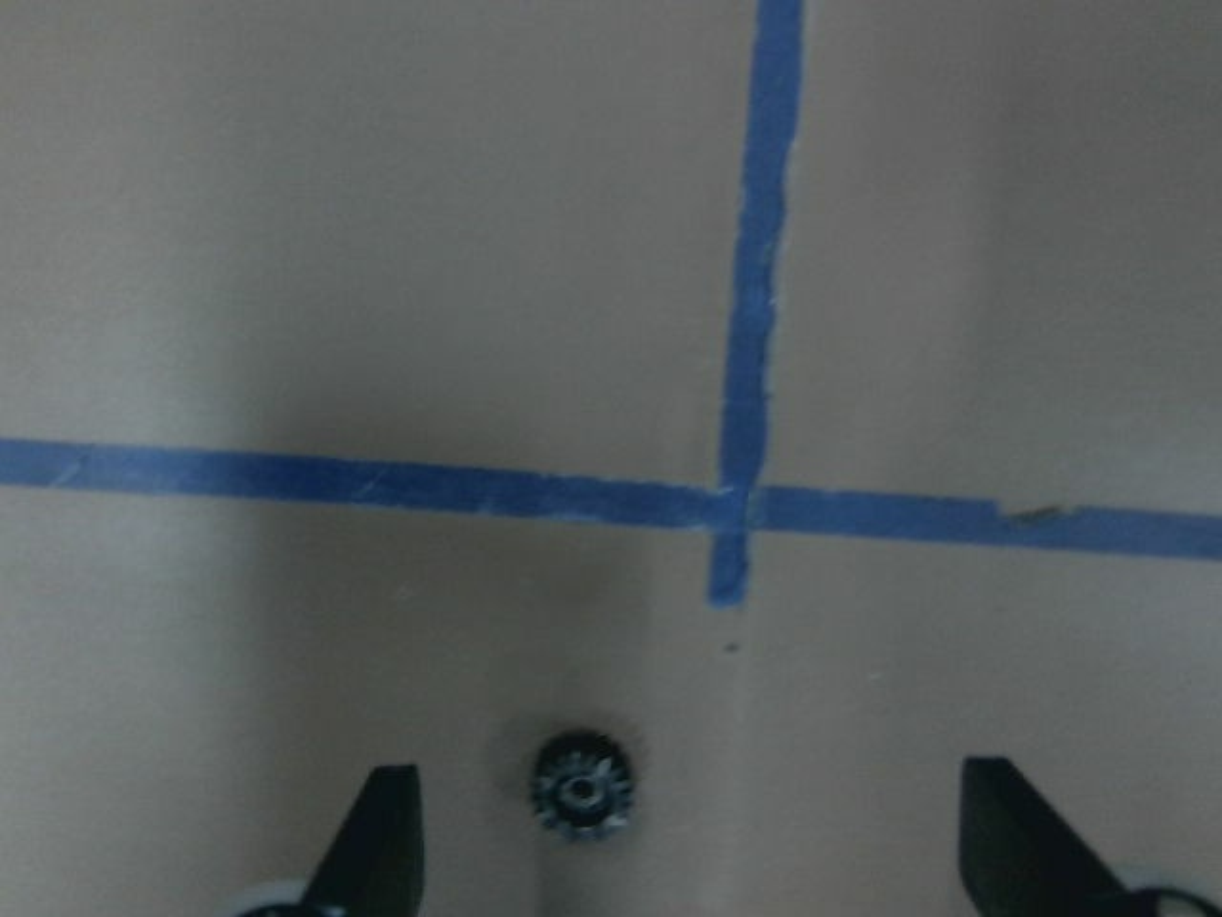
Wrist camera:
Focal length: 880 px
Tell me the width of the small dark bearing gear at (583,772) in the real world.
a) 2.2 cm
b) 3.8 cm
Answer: a
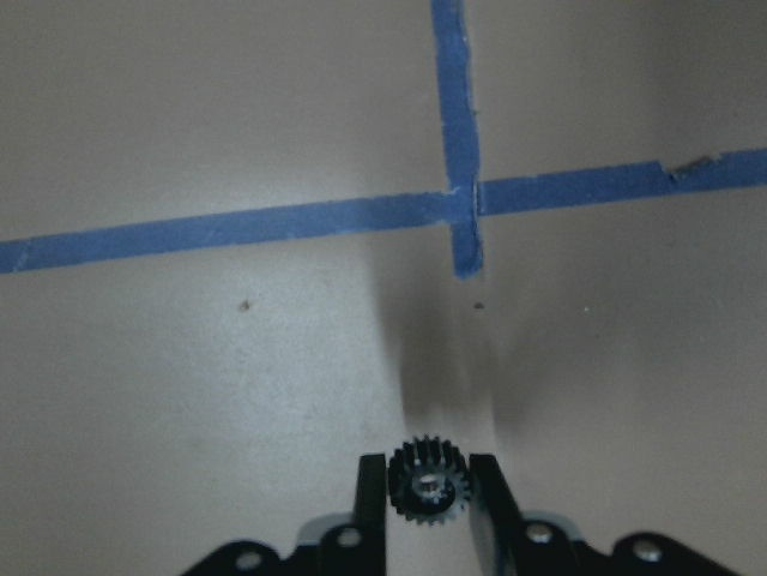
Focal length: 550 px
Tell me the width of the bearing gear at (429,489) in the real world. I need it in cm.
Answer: 2.1 cm
